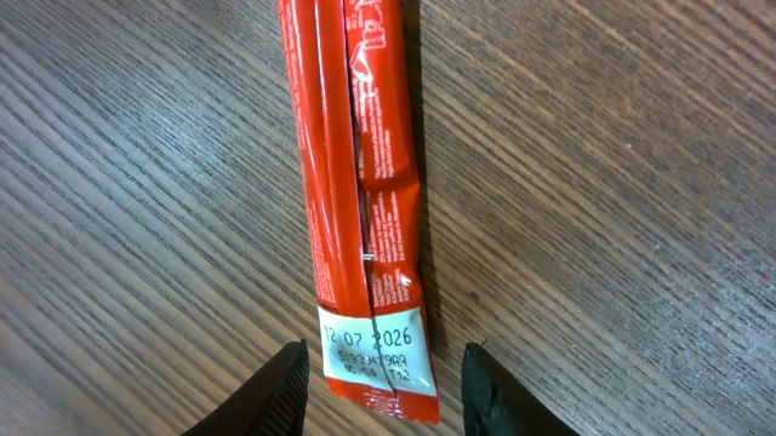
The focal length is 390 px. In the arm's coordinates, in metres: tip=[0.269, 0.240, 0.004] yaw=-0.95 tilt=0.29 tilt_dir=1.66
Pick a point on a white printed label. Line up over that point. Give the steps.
White printed label: at (376, 351)
Spot straight below the gripper: (385, 355)
Error right in the image ≈ -0.002 m
Error up in the image ≈ 0.000 m
Image right, in the arm's axes = (cos(yaw), sin(yaw)) = (cos(-0.95), sin(-0.95)) = (0.582, -0.813)
Image up, in the arm's axes = (-sin(yaw), cos(yaw)) = (0.813, 0.582)
Move = error right × image right + error up × image up = -0.002 × (0.582, -0.813) + 0.000 × (0.813, 0.582) = (-0.001, 0.002) m
New position = tip + move = (0.269, 0.240) + (-0.001, 0.002) = (0.268, 0.242) m
Length of the move = √((-0.001)² + 0.002²) = 0.002 m
Lined up before the move (within 0.02 m)? 0.002 < 0.02, so yes
